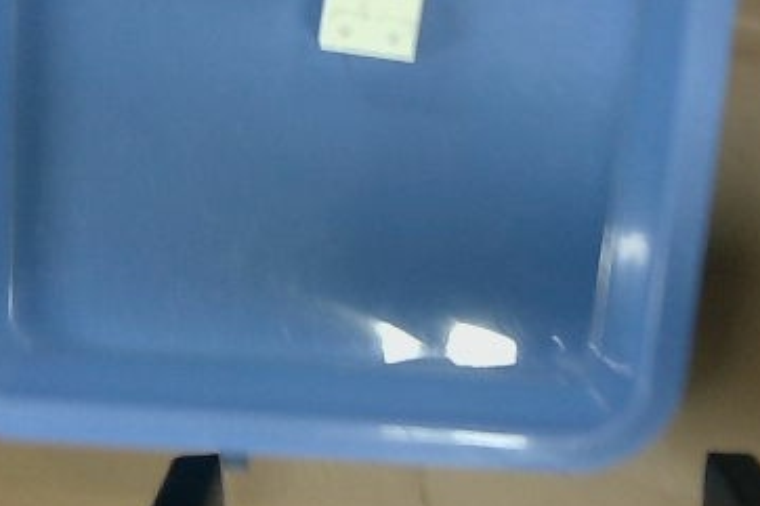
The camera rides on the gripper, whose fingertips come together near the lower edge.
Question: How far do I shift left or right to line up with the blue tray at pixel x=200, y=229? Answer in a sentence.
Answer: For the fingers to line up with the blue tray at pixel x=200, y=229, the hand should shift 8.7 centimetres left.

Question: how much further does the gripper need to advance to be level with the blue tray at pixel x=200, y=229
Answer in a sentence.
Answer: Depth-wise, along the approach, the blue tray at pixel x=200, y=229 lies in front of the fingers by 21.4 centimetres.

